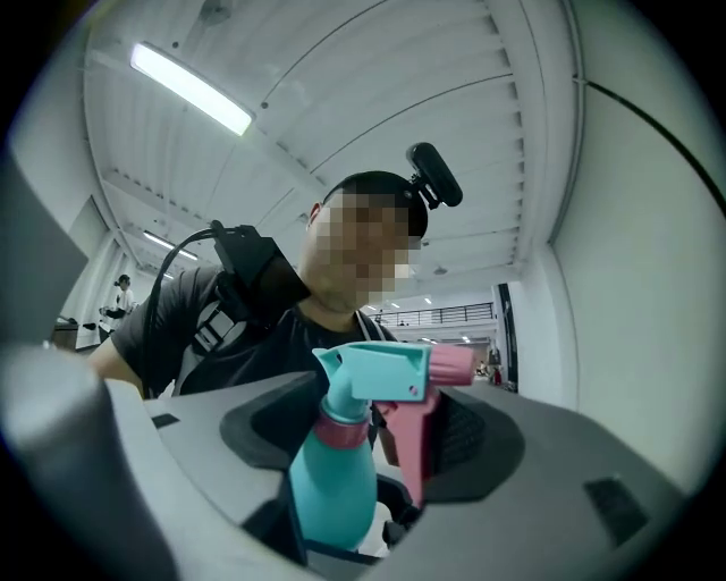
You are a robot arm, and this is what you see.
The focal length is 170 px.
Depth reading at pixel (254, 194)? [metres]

~1.68 metres

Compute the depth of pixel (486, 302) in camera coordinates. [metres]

~4.64 metres

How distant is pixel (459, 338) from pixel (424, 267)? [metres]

~3.55 metres

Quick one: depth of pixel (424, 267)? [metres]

~3.06 metres

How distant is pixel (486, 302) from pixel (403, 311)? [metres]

~2.63 metres

